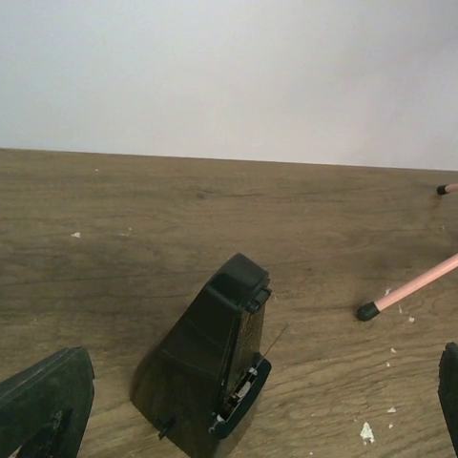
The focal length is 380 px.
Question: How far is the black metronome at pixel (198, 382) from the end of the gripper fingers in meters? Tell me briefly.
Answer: 0.188 m away.

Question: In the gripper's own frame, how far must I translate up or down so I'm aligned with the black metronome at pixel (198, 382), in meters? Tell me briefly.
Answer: Go 0.135 m down.

